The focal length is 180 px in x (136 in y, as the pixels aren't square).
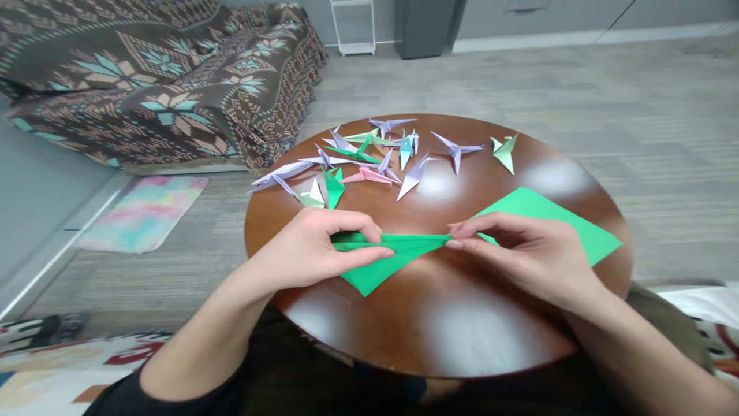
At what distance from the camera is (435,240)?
0.184 meters

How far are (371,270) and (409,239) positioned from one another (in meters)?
0.062

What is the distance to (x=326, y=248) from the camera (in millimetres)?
148

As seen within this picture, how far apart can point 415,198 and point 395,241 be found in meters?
1.102

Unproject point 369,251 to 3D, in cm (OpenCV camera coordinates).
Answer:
(-0.7, 5.2, 16.7)

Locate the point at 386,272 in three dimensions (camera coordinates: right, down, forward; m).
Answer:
(0.011, 0.091, 0.198)

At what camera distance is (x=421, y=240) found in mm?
184

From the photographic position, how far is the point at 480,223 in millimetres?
165

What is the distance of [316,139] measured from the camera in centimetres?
40.5

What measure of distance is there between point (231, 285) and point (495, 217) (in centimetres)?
23.4

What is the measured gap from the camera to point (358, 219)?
0.520 feet

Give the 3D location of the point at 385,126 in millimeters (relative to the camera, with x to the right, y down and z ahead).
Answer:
(18, -238, 394)

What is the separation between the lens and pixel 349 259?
15.0cm

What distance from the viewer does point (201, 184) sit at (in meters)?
1.209

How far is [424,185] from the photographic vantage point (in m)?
1.212
